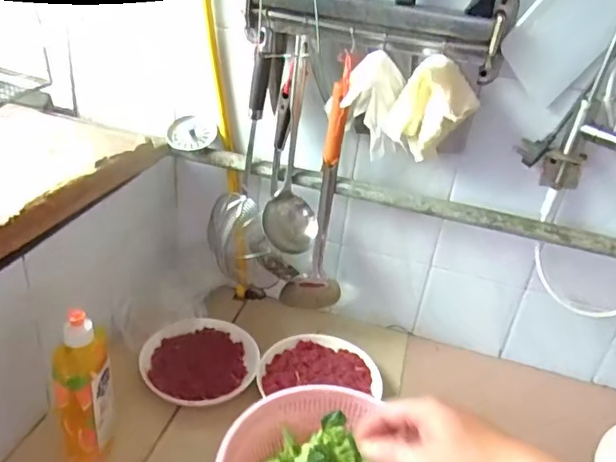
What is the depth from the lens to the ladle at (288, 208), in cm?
74.6
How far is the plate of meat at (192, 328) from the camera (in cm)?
80.2
